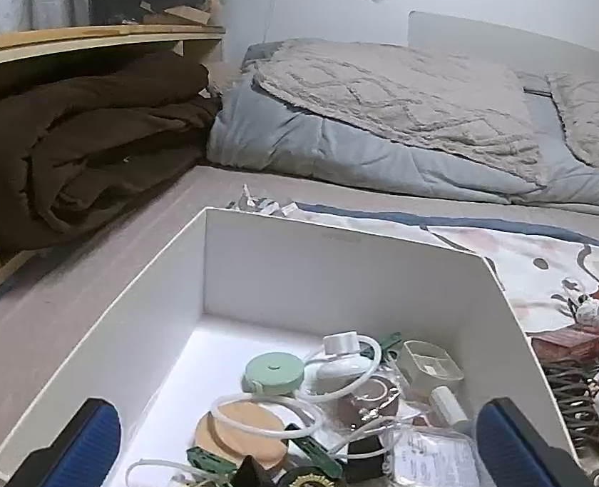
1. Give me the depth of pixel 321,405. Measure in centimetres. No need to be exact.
~33 cm.
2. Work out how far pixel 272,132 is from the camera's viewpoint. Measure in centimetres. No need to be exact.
~88 cm.
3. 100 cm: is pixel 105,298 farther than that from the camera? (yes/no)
No.
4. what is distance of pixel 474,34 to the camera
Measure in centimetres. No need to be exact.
~115 cm.
